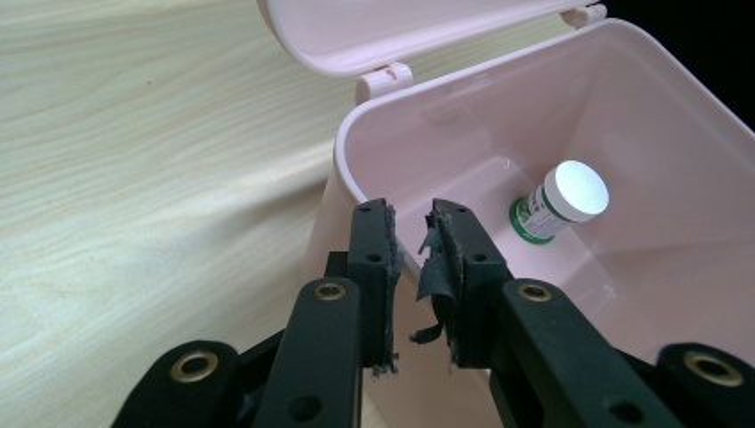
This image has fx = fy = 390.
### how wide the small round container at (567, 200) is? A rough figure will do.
approximately 3 cm

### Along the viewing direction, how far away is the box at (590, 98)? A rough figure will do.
approximately 25 cm

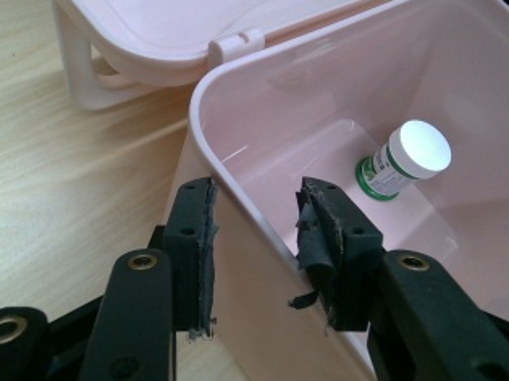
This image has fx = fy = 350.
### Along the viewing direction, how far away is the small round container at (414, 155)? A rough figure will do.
approximately 23 cm

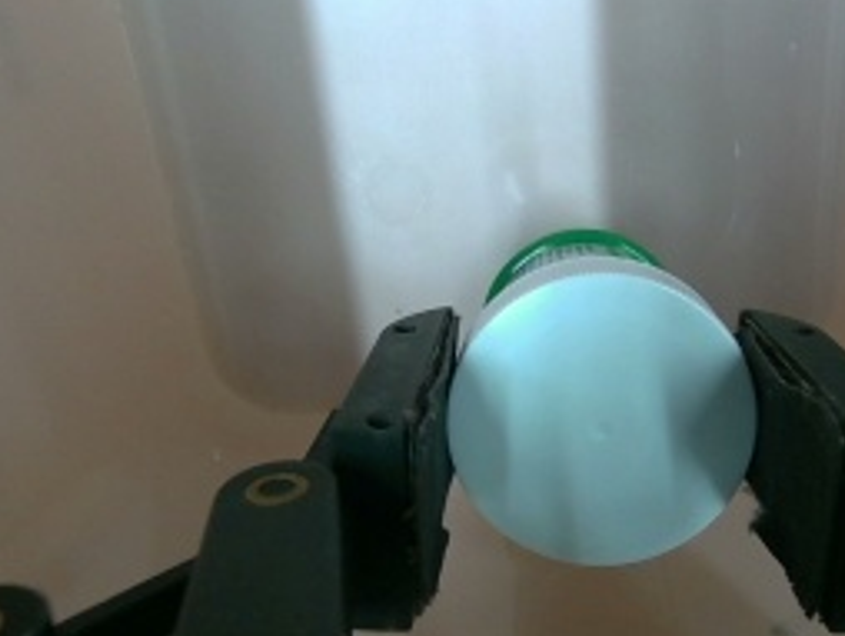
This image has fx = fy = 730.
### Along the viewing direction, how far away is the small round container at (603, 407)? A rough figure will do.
approximately 8 cm

